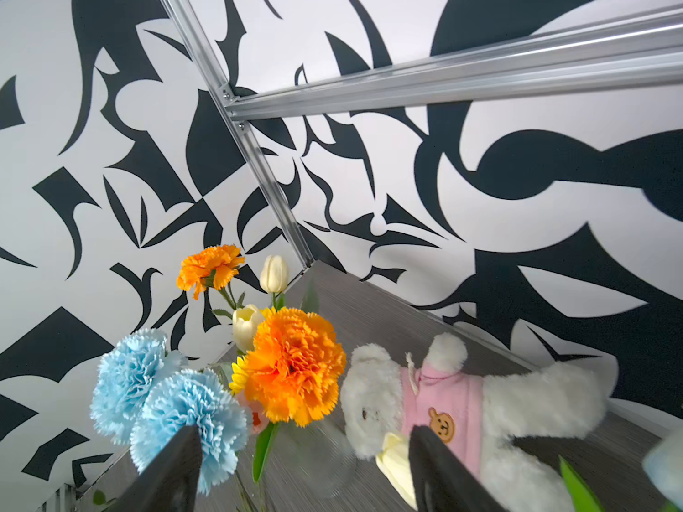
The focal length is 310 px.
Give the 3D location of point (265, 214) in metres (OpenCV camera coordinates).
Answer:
(-0.195, -0.098, 0.757)

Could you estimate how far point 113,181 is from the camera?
1.745ft

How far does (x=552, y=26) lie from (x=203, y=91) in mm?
576

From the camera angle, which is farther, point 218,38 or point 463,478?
point 218,38

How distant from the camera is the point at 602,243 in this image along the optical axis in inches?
12.87

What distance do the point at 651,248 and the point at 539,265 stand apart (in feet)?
0.326

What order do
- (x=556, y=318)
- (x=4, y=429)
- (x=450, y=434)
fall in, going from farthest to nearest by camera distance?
(x=4, y=429) > (x=556, y=318) > (x=450, y=434)

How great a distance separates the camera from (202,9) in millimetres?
503

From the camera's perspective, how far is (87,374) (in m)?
0.582

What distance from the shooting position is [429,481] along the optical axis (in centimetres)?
7.9

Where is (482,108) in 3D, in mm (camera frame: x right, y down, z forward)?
(138, -137, 321)

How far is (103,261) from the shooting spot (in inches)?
21.74

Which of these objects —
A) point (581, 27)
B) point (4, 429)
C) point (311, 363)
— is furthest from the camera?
point (4, 429)

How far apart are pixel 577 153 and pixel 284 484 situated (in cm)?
54.5

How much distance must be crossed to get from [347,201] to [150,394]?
1.478ft

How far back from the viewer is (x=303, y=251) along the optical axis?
33.00 inches

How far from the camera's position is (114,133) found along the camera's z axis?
1.692 ft

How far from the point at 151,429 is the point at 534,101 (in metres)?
0.382

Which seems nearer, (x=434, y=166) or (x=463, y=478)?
(x=463, y=478)

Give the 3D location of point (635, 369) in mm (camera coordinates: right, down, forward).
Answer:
(341, 124, 384)

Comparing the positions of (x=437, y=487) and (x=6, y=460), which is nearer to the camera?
(x=437, y=487)

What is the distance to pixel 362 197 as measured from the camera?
1.775ft

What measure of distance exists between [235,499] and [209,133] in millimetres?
633
